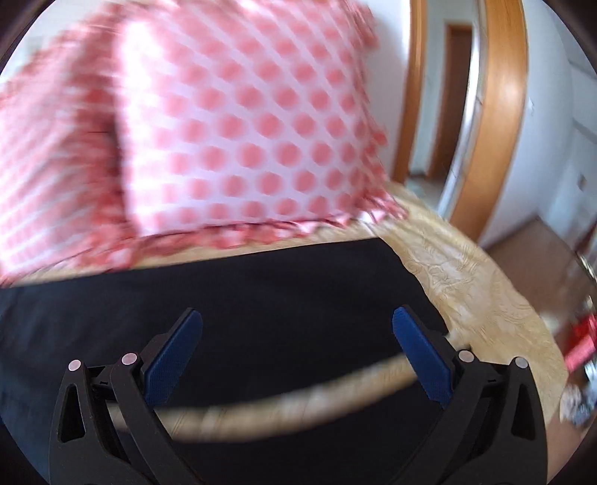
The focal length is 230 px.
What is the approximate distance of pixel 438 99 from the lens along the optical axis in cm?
188.8

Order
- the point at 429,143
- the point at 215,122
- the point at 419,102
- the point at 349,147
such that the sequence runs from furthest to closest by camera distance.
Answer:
1. the point at 429,143
2. the point at 419,102
3. the point at 349,147
4. the point at 215,122

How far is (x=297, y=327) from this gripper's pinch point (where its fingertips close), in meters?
0.09

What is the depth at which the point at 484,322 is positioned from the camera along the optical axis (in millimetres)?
199

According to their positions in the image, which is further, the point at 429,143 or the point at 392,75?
the point at 429,143

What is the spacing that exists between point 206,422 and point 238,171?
0.26 metres

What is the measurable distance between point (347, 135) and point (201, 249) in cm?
24.9

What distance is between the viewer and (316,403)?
155 millimetres

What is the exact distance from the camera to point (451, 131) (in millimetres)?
2022

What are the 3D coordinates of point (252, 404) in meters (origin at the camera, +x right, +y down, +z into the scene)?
(-0.037, 0.133, 0.152)

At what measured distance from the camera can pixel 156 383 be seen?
58 mm

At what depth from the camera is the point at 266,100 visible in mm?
225

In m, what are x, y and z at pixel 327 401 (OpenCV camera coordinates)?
(0.024, 0.132, 0.156)

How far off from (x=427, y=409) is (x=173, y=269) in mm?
309

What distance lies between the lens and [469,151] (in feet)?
3.43

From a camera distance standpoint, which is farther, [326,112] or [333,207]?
[333,207]

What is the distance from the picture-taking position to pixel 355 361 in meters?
0.18

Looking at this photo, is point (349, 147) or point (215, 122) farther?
point (349, 147)

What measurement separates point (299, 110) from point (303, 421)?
315 mm

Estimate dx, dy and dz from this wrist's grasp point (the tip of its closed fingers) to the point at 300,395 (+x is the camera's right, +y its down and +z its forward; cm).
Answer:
(0.1, 9.0, 3.1)

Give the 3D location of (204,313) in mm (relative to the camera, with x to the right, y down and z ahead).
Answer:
(-93, 70, 208)

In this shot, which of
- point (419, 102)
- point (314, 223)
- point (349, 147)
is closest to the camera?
point (349, 147)

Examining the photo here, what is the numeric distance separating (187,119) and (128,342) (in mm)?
246

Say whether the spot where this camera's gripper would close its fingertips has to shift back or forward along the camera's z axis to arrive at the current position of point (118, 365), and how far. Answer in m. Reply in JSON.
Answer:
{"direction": "back", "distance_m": 0.075}

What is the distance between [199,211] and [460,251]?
1.253 feet

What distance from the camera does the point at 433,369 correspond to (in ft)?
0.22

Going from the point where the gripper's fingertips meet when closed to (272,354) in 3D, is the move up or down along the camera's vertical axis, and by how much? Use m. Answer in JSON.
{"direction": "down", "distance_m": 0.061}
